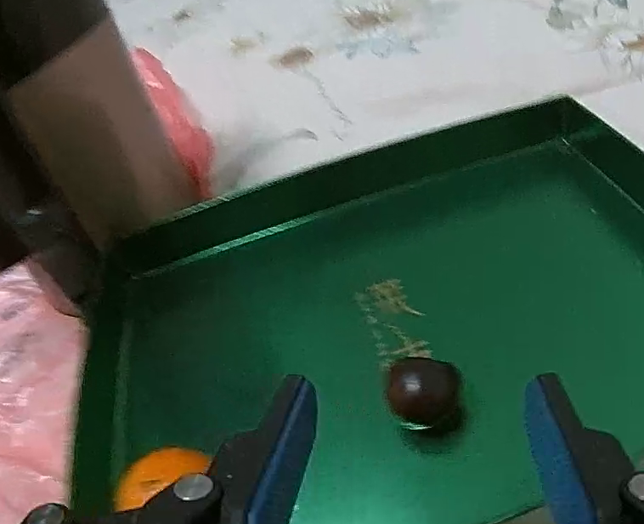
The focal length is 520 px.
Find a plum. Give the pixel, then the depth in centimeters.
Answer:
[423, 392], 18.1 centimeters

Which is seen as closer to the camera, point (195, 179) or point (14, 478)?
point (14, 478)

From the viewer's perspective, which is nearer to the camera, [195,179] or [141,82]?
[141,82]

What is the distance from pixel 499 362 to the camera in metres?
0.206

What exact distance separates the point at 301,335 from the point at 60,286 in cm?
17.1

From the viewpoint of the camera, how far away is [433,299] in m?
0.242

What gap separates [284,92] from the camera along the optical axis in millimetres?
435

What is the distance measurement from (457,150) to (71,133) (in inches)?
8.92

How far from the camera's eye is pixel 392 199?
0.305 m

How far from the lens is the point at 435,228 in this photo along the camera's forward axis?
0.908 ft

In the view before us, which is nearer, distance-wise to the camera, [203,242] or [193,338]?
[193,338]

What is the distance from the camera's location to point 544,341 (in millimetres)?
207

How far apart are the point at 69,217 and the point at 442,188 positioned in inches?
8.72

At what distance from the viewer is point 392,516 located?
173mm

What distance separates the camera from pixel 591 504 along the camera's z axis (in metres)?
0.068

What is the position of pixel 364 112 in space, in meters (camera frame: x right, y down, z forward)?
(0.030, -0.109, 0.374)

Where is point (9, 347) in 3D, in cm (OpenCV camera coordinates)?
(-21.6, 5.7, 30.8)

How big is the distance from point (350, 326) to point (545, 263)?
10.0cm
